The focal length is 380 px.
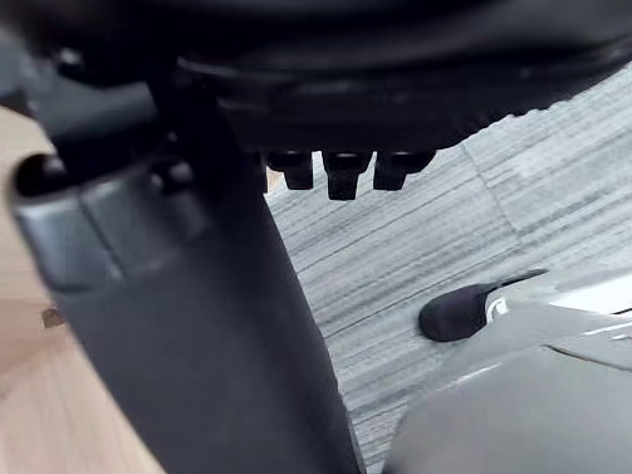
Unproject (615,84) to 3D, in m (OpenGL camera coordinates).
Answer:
(0.423, 0.214, -0.545)

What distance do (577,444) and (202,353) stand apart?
7.1 cm

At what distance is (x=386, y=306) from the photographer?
0.58 meters

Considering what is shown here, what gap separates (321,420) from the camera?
62 mm

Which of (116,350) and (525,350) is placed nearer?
(116,350)

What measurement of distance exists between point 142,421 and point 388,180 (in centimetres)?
10.0

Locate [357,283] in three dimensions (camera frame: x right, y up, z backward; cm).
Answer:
(6.7, -7.5, -60.4)

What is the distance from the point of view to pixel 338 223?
63.0cm

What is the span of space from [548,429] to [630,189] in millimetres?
589

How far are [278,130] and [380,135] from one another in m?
0.02

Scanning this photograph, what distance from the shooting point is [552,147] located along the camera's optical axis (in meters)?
0.55

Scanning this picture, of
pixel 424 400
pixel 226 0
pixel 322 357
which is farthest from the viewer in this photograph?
pixel 424 400

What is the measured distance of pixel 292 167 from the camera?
11.3 centimetres

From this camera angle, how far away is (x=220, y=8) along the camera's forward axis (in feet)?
0.13

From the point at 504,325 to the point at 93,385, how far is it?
635 millimetres

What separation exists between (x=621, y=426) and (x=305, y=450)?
6.0 cm

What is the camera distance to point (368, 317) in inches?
23.22

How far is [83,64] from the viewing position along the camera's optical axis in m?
0.04

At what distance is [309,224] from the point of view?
64.6 cm

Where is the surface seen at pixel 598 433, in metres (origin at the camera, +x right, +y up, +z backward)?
(0.054, -0.037, -0.070)

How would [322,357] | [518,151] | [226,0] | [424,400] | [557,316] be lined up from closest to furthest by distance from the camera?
[226,0] < [322,357] < [424,400] < [557,316] < [518,151]

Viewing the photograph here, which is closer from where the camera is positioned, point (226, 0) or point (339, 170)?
point (226, 0)

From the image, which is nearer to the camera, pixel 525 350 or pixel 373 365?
pixel 525 350
